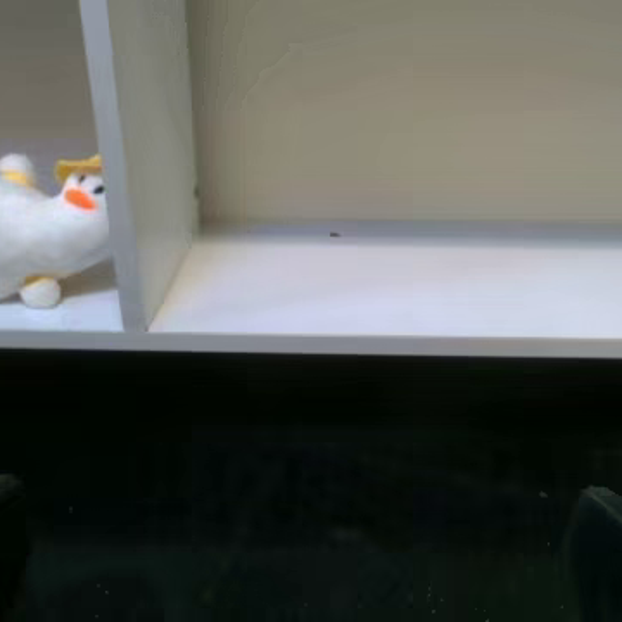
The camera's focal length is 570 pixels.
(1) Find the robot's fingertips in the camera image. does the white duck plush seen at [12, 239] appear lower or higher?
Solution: higher
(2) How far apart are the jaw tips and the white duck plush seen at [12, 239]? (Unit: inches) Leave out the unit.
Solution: 10.3
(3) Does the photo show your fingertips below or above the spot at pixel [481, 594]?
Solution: above
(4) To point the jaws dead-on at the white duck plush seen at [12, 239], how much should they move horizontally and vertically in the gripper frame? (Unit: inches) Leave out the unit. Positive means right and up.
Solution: [-6.2, -1.3]
